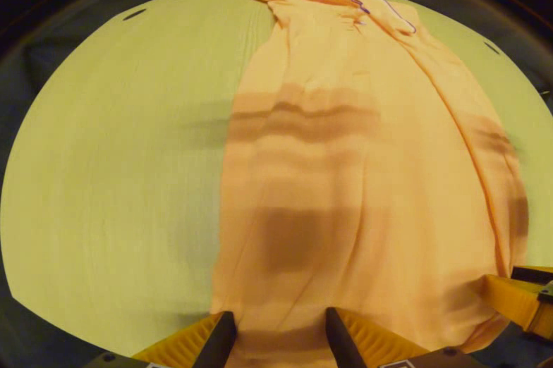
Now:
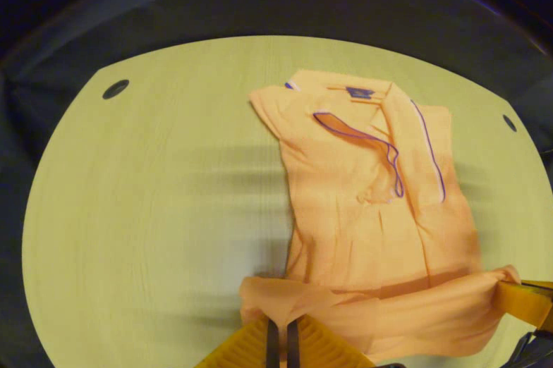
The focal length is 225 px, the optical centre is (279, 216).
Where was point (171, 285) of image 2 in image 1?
[152, 75]
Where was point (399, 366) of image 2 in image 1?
on the gripper
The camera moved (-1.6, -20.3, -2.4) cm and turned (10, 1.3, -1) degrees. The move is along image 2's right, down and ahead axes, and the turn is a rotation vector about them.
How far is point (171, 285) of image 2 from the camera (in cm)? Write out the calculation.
Same point in image 1: (152, 75)
Lens distortion: too large to triangulate
Depth by eye ≈ 19.5 cm
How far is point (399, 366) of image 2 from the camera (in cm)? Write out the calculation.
Same point in image 1: it moves with the camera, so can't triangulate
Depth by eye ≈ 6.3 cm
